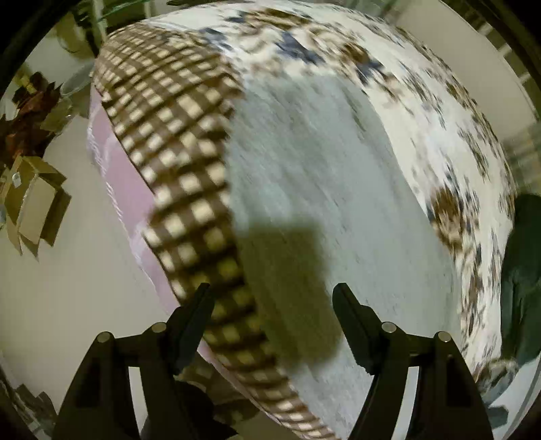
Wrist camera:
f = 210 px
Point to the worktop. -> not in this picture
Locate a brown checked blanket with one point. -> (176, 142)
